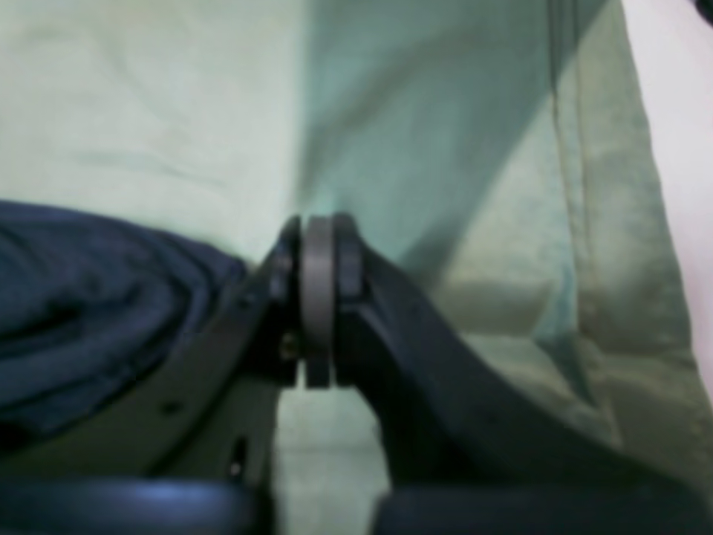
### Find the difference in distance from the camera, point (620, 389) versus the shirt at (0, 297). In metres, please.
Estimated 0.045 meters.

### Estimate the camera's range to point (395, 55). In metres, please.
About 0.198 meters from the camera.

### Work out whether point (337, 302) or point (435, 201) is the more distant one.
Point (435, 201), I'd say.

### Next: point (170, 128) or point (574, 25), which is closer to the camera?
That would be point (170, 128).

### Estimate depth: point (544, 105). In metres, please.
Looks like 0.207 meters.

